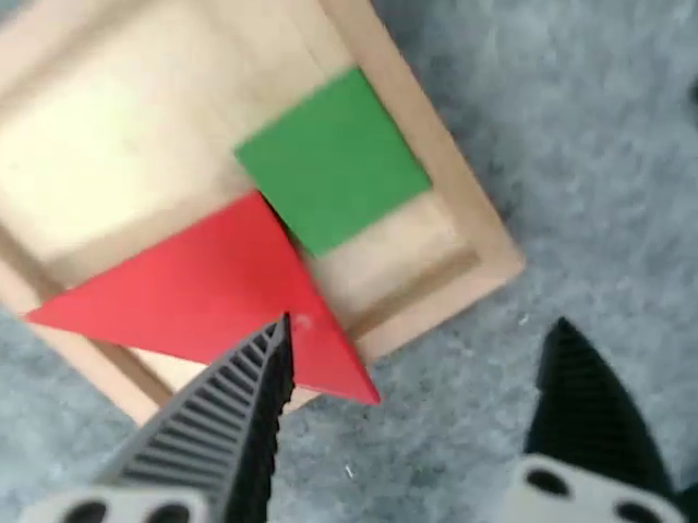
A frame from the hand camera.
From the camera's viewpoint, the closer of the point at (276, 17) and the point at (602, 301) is the point at (276, 17).
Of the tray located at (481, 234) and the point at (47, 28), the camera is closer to the point at (47, 28).
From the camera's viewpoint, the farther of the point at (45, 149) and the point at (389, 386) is the point at (389, 386).
